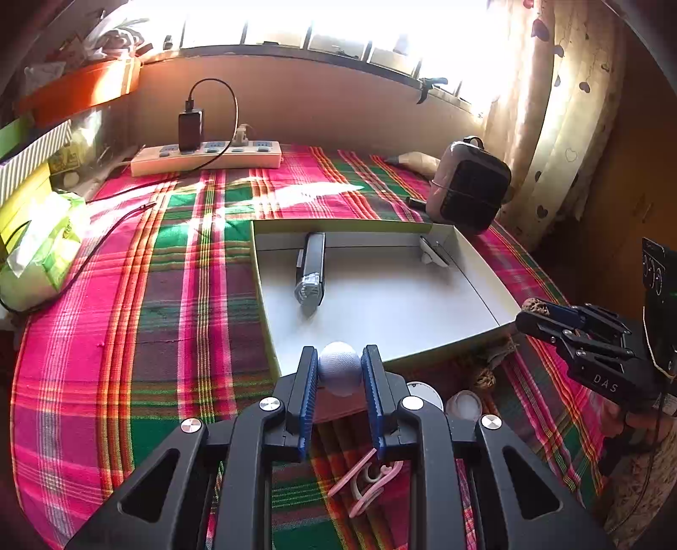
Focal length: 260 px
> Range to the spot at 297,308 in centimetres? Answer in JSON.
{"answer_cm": 20.2}
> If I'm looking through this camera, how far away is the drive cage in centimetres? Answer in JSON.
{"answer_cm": null}
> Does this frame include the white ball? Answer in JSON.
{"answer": true}
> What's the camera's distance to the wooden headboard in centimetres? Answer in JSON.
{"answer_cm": null}
